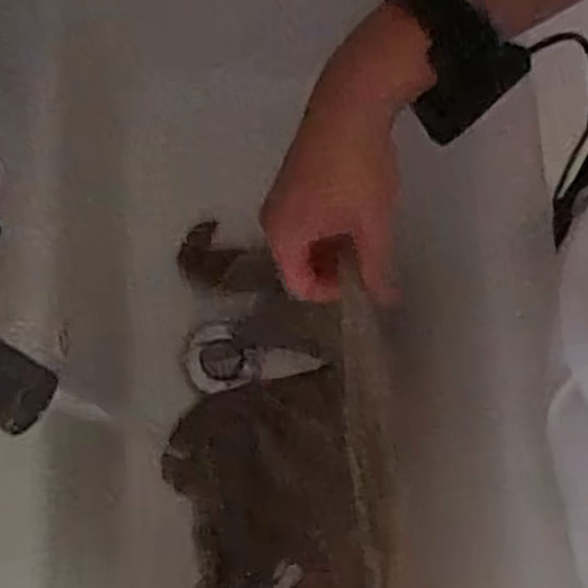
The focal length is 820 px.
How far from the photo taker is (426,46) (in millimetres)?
440

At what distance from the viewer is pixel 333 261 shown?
0.482 metres

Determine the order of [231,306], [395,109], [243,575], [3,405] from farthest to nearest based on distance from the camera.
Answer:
[231,306] > [243,575] > [395,109] > [3,405]

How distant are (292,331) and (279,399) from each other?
60mm

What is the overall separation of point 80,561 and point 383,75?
0.390 meters

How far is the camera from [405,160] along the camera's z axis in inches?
18.83

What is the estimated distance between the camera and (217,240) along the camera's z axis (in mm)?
691

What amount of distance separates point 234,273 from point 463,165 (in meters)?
0.252

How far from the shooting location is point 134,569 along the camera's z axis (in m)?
0.589

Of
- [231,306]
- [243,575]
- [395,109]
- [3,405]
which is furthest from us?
[231,306]

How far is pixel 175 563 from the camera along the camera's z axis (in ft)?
1.949

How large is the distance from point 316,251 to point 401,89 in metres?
0.103

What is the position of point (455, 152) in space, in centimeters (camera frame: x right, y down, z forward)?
(9.8, -8.5, 49.0)

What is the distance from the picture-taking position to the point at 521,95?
1.597 feet

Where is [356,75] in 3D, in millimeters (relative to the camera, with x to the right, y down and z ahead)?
(35, -119, 448)

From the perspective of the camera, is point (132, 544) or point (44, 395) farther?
point (132, 544)

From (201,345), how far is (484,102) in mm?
315

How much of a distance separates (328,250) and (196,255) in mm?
225

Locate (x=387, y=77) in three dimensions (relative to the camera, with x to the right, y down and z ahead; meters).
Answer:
(0.052, -0.119, 0.450)

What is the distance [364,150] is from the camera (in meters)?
0.468

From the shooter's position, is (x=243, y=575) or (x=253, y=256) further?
(x=253, y=256)

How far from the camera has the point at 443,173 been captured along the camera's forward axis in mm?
490

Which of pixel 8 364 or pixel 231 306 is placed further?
pixel 231 306
